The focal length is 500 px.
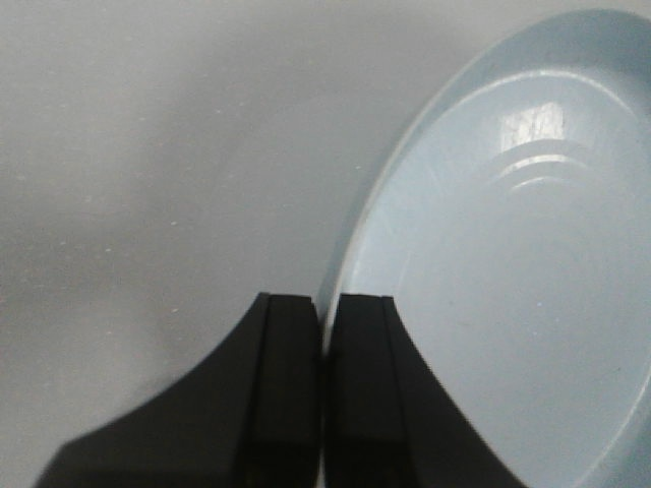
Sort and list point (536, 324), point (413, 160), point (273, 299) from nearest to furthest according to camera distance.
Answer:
point (273, 299) < point (413, 160) < point (536, 324)

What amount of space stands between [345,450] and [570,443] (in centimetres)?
13.5

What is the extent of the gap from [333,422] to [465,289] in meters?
0.078

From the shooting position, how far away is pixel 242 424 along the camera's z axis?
0.071m

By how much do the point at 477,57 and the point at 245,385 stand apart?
0.341ft

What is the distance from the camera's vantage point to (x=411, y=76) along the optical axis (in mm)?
189

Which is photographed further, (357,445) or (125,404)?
(125,404)

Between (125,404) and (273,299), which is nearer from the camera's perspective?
(273,299)

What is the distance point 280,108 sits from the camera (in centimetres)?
16.8

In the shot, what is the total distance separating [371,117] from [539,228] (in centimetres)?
6.9

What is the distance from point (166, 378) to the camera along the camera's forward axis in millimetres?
158

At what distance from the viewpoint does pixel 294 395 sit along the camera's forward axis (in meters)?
0.082

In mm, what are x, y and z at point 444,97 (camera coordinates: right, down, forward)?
(32, -34, 135)

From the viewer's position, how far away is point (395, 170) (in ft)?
0.442

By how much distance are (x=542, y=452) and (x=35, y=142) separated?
0.183 metres

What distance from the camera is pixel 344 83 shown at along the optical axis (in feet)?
0.582

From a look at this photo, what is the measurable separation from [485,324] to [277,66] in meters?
0.106

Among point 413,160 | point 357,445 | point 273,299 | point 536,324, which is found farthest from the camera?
point 536,324

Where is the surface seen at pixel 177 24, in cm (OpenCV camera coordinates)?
(-4.5, -6.0, 15.2)

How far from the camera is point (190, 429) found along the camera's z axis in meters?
0.069

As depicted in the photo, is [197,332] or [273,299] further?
[197,332]

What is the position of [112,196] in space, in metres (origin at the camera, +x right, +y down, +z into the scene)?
(-0.063, -0.007, 0.147)

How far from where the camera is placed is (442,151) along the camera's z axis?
13.9 centimetres
